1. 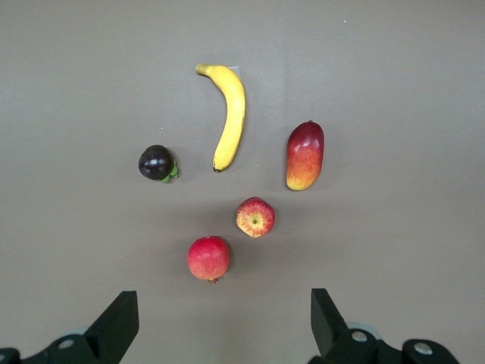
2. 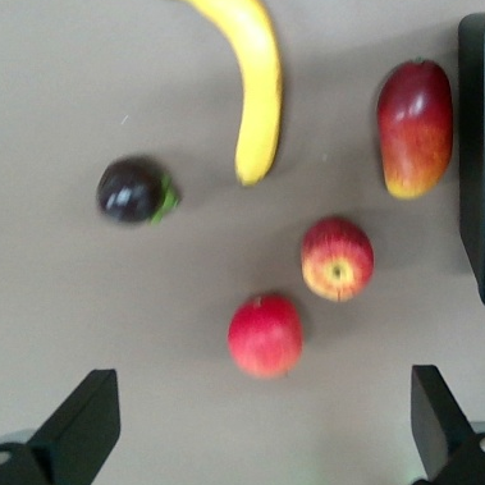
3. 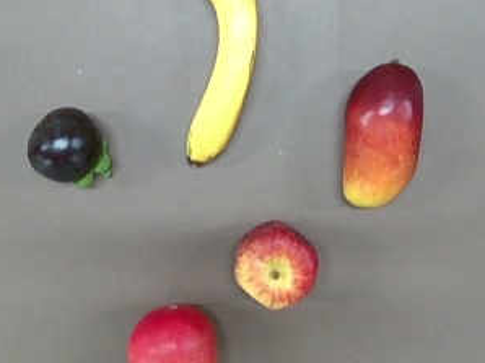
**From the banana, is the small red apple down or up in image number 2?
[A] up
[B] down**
[B]

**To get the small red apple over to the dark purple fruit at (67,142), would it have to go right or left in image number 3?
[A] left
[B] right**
[A]

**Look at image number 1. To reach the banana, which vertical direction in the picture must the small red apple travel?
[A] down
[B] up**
[B]

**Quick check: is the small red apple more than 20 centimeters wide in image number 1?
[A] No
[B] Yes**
[A]

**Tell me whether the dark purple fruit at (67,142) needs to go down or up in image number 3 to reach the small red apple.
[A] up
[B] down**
[B]

